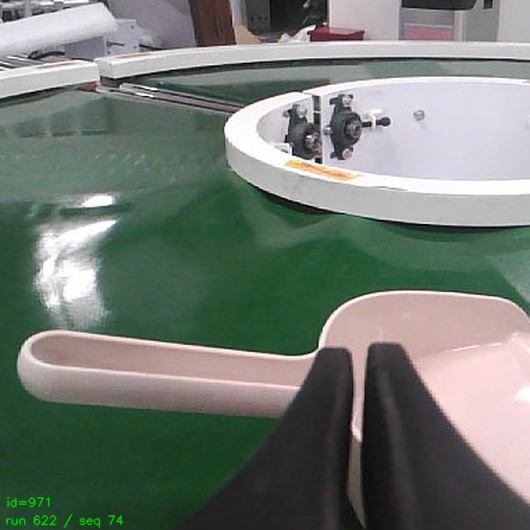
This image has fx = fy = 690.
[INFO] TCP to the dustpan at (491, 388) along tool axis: 23.4 cm
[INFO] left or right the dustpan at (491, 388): right
